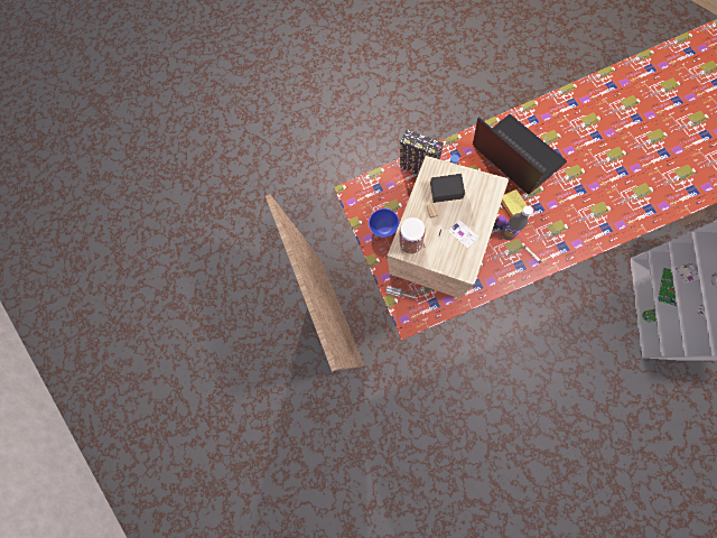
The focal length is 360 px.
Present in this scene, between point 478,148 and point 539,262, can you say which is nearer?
point 539,262

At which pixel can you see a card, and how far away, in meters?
(463,233), 1.194 meters

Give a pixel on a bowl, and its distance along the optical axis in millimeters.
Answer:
(383, 222), 1515 millimeters

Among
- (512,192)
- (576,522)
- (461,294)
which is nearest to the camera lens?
(461,294)

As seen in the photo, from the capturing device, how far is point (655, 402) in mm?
1995

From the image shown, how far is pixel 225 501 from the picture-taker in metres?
2.118

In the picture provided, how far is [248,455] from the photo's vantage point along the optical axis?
2168mm

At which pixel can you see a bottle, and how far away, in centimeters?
(517, 223), 129.6 centimeters

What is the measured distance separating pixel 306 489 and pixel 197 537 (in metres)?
0.693

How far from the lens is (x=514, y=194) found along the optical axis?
1448 millimetres

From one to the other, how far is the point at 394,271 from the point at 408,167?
0.476 meters

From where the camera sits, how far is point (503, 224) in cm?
142.6

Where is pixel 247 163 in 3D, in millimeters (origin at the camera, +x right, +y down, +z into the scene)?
(-835, -793, 2683)

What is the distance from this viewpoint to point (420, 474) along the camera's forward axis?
6.686 ft

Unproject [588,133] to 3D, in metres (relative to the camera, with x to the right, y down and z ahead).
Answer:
(0.973, -0.571, 1.514)

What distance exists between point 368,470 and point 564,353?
4.379ft

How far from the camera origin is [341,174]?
8.432 ft

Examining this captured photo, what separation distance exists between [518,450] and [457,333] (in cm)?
71.0

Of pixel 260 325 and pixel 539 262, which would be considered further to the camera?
pixel 260 325

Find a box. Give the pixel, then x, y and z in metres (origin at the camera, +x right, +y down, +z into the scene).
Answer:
(447,187), at (0.297, -0.270, 1.193)

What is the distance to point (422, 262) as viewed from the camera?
118.5 centimetres
